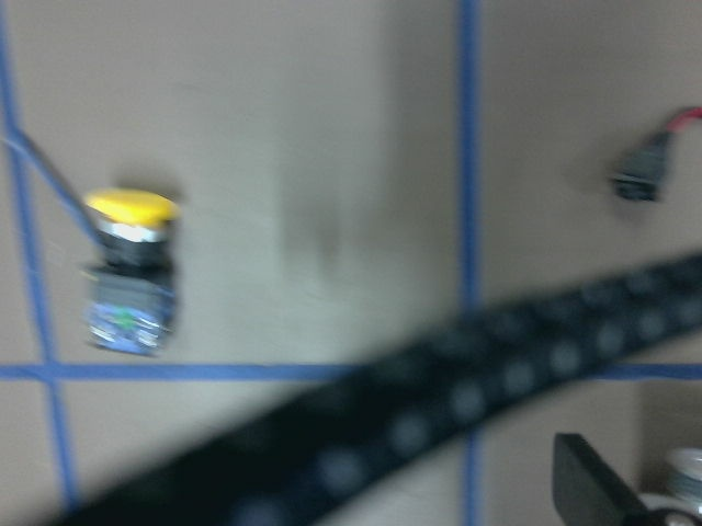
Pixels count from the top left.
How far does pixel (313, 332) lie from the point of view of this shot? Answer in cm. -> Its depth is about 29.1 centimeters.
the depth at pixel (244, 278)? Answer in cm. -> The camera is 28.5 centimeters from pixel (244, 278).
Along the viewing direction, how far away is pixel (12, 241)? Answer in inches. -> 11.1 inches.
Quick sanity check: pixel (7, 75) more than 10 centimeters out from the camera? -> yes
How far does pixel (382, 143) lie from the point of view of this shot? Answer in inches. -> That's 10.7 inches.
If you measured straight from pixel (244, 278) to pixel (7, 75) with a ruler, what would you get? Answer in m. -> Around 0.162 meters.
